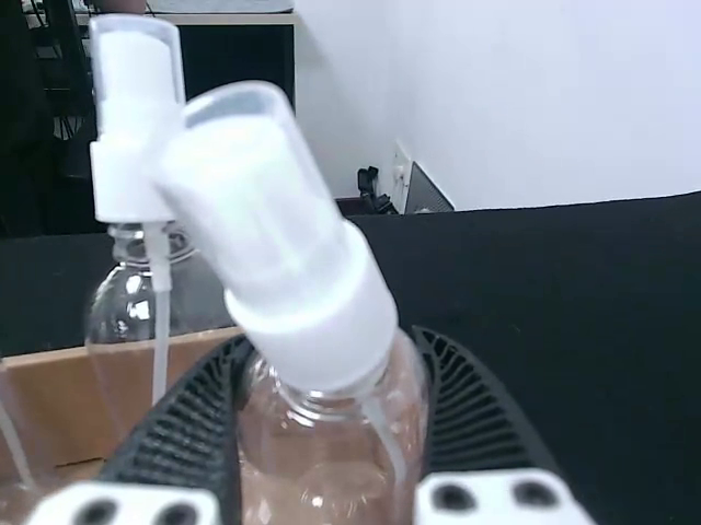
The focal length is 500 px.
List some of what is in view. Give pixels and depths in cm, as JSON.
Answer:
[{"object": "capped bottle", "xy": [274, 219], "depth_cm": 7.6}]

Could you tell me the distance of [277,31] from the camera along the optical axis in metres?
1.377

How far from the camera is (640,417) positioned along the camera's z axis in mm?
217

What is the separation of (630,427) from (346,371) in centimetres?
17.9

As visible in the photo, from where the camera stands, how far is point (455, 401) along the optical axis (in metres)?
0.098

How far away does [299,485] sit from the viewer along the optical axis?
0.105m

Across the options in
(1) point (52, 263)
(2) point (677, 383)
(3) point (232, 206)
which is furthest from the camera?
(1) point (52, 263)

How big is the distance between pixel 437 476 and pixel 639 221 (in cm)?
33.8

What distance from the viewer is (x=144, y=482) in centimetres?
8.2

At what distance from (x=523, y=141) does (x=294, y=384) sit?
764mm

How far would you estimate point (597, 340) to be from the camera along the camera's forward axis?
256 mm

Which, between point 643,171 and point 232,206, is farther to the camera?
point 643,171

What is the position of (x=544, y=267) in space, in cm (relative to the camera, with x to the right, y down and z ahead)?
(12.3, 0.6, 30.7)

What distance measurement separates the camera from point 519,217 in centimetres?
35.4

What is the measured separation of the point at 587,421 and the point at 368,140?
4.443 ft

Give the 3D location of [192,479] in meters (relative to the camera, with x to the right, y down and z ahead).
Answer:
(-0.025, 0.037, 0.083)

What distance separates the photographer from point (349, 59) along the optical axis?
138.2 centimetres

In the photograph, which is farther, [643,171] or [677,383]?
[643,171]
